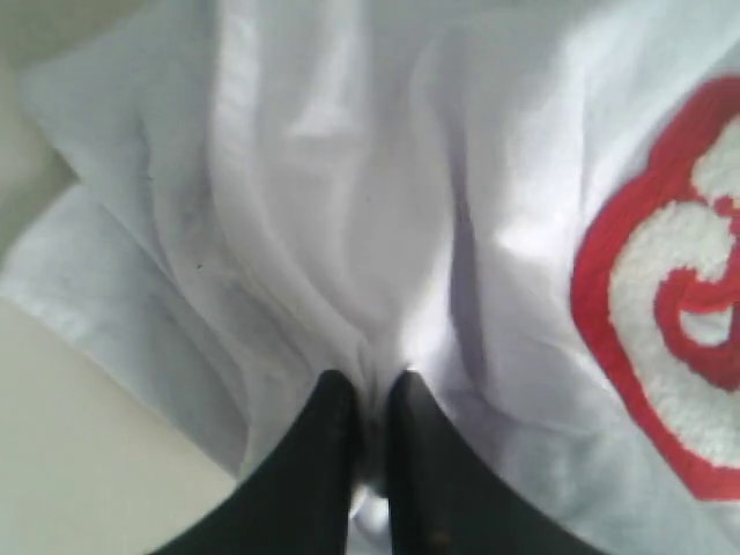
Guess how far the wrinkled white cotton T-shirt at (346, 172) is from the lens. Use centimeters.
~14.2 centimeters.

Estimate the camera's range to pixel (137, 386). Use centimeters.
~15.1 centimeters.

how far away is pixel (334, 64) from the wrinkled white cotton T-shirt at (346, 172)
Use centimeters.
~2.7 centimeters.

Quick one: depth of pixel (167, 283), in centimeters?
~15.0 centimeters.

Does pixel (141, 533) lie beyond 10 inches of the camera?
No.

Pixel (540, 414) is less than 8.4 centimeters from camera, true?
No.

